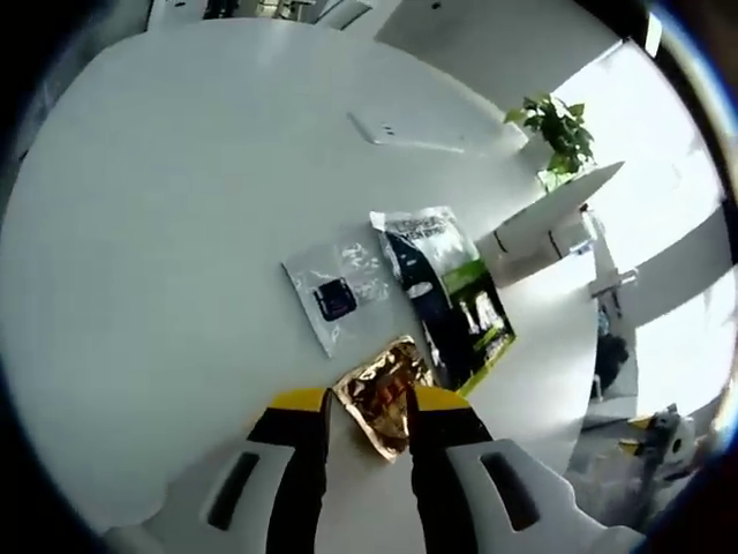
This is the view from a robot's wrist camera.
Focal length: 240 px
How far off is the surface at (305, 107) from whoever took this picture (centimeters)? It's roughly 20.3 centimeters from the lens.
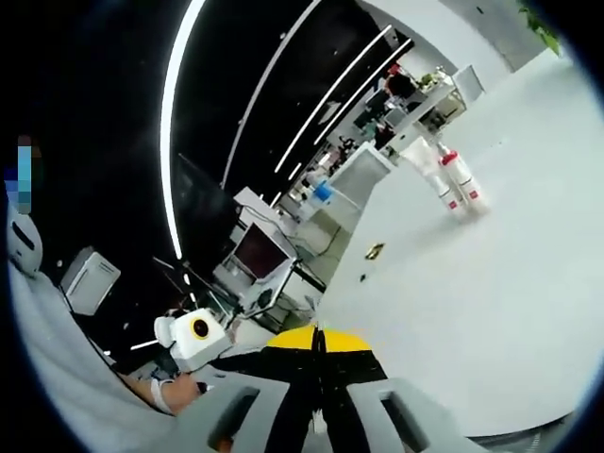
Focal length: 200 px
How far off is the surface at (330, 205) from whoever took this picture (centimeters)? It's roughly 310.0 centimeters from the lens.
